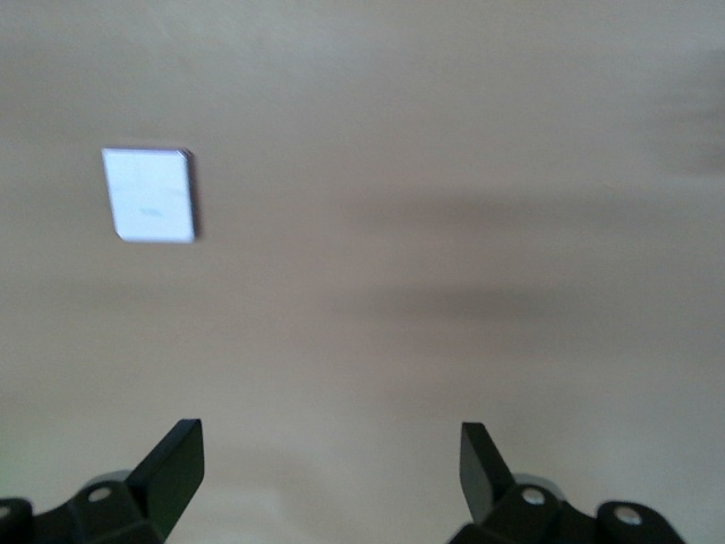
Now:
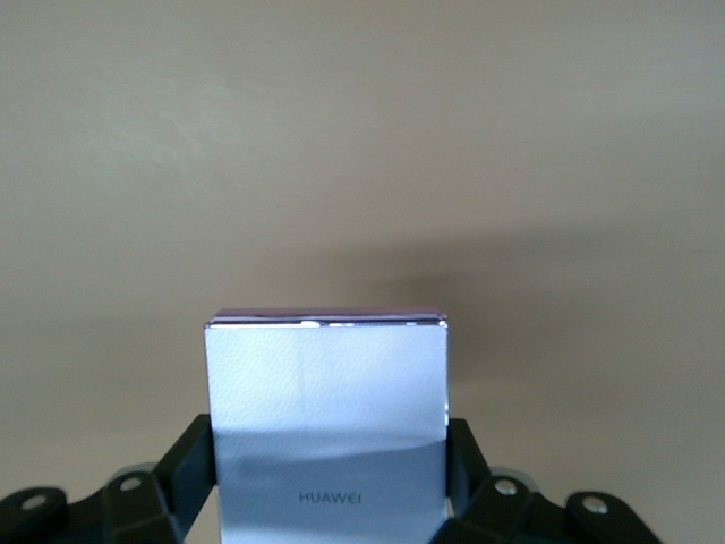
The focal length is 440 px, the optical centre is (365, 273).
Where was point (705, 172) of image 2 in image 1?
[630, 114]
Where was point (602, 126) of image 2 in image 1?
[536, 56]
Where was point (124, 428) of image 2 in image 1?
[103, 273]
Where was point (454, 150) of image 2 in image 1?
[394, 64]
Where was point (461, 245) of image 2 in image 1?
[393, 154]
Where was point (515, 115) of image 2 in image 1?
[455, 36]
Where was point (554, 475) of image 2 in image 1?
[456, 368]
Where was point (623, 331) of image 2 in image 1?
[533, 253]
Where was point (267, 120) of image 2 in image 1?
[229, 17]
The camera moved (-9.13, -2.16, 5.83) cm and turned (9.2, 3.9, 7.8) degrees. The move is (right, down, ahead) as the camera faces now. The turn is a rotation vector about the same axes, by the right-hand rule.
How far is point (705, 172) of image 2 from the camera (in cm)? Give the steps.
Same point in image 1: (630, 114)
Lens distortion: small
With the camera's turn undone = (630, 114) rotated by (-9.2, -3.9, -7.8) degrees = (562, 165)
Disparity in x = 562 − 705 = -143 px
Pixels from centre = 562 − 365 = 197 px
Depth = (focal length × move right − pixels from centre × move ahead) / disparity = (440 × (-9.13) − 197 × 5.83) / (-143) = (-4017.2 − 1148.51) / (-143) = -5165.71 / (-143) = 36.1 cm
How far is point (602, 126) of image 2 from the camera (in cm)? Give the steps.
Same point in image 1: (536, 56)
Lens distortion: small
With the camera's turn undone = (536, 56) rotated by (-9.2, -3.9, -7.8) degrees = (469, 124)
Disparity in x = 469 − 602 = -133 px
Pixels from centre = 469 − 365 = 104 px
Depth = (focal length × move right − pixels from centre × move ahead) / disparity = (440 × (-9.13) − 104 × 5.83) / (-133) = (-4017.2 − 606.32) / (-133) = -4623.52 / (-133) = 34.8 cm
